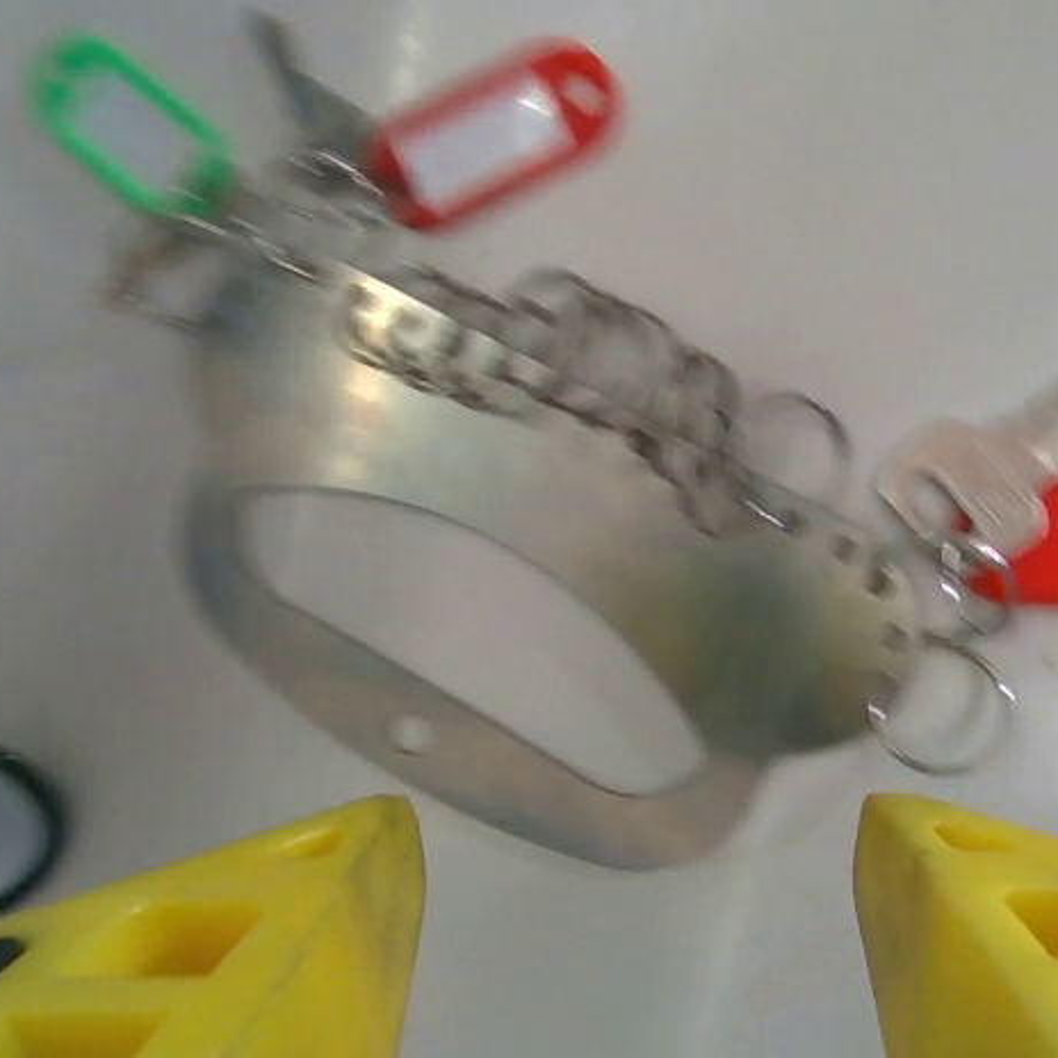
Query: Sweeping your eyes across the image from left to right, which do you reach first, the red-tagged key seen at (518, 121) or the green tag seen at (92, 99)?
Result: the green tag
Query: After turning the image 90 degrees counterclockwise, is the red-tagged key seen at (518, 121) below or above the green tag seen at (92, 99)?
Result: above
